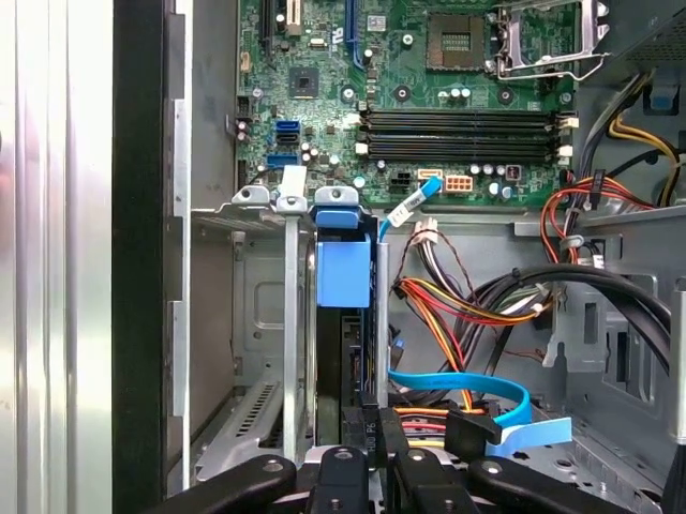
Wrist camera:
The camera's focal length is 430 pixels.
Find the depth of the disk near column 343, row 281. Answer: From where the picture was taken, the disk near column 343, row 281 is about 16.9 centimeters away.
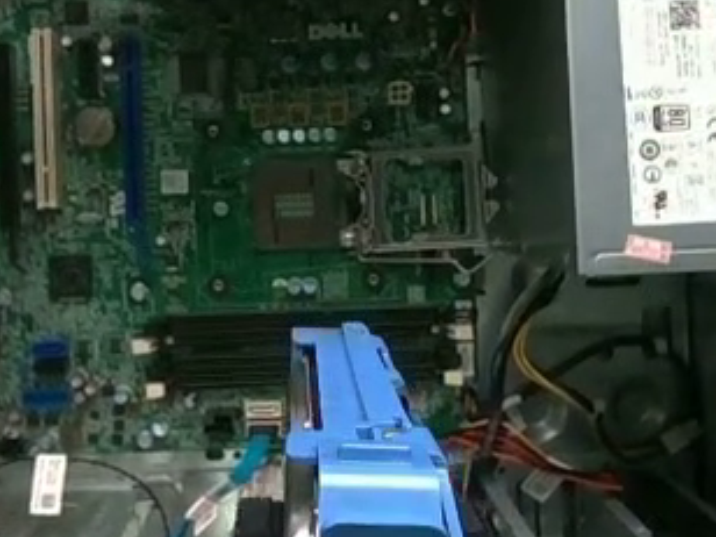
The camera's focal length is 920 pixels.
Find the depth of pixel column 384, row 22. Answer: From where the picture was taken, pixel column 384, row 22 is about 43.8 centimeters away.
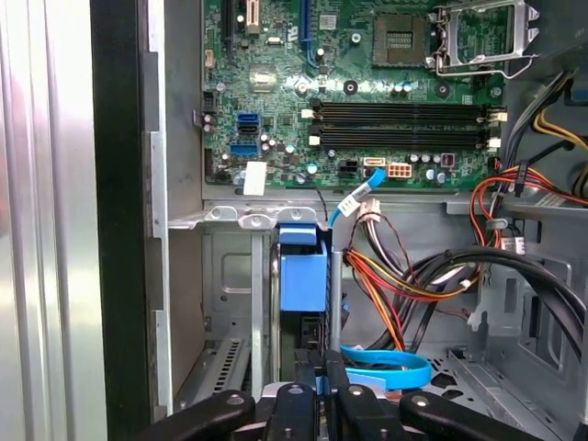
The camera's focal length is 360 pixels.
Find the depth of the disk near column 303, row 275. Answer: From where the picture was taken, the disk near column 303, row 275 is about 16.6 centimeters away.
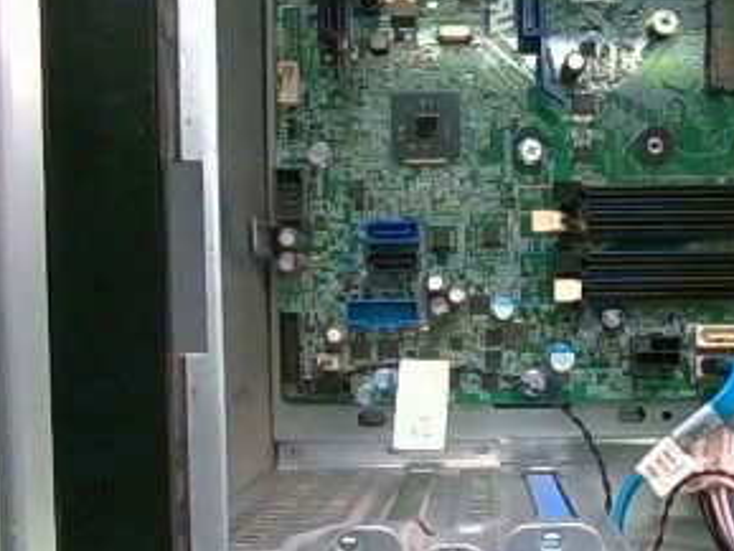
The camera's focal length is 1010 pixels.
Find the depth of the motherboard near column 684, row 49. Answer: From where the picture was taken, the motherboard near column 684, row 49 is about 31.1 centimeters away.
